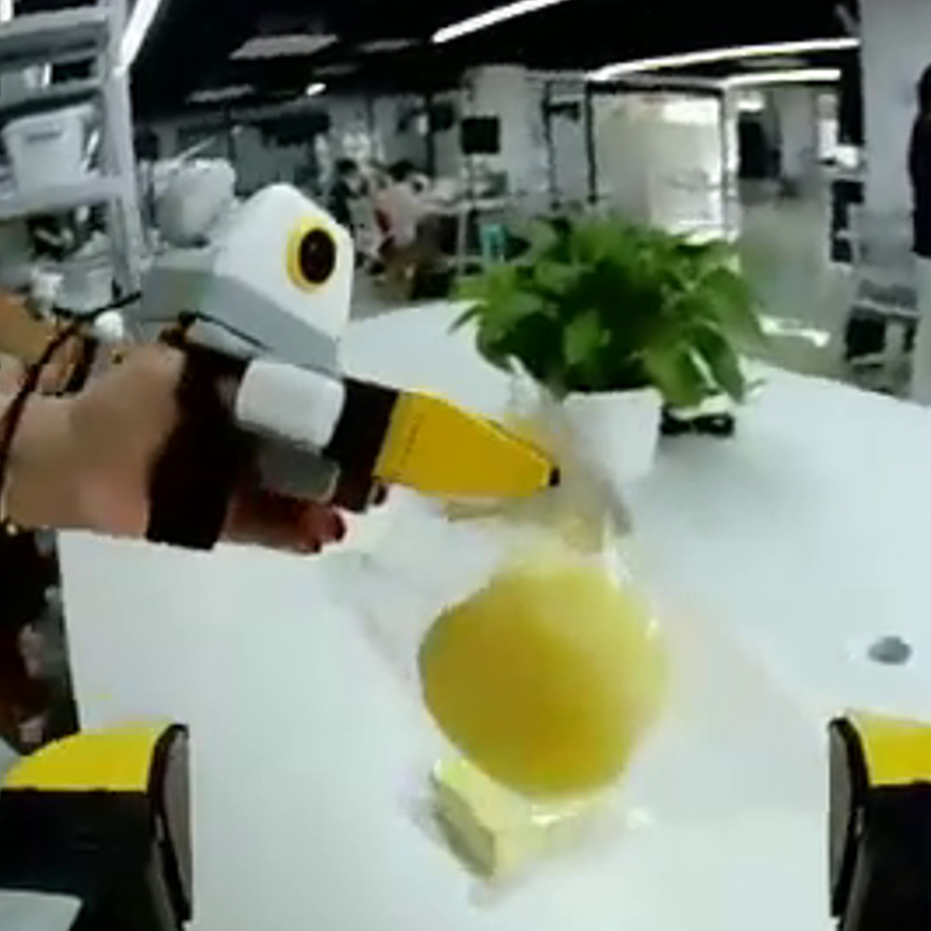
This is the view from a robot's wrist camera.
Prompt: If the yellow silicone sample and the potted plant were lined up directly in front of the lens without changing how far each is from it, which would be at least partly hidden, the potted plant or the yellow silicone sample?
Response: the potted plant

Prompt: Suppose you skip the yellow silicone sample except when it is farther from the camera than the potted plant. Do you skip the yellow silicone sample?
Response: yes

Prompt: Suppose a robot drags the potted plant a little to the right. Relative to the image, is that away from the centre or toward the centre?
Response: away from the centre

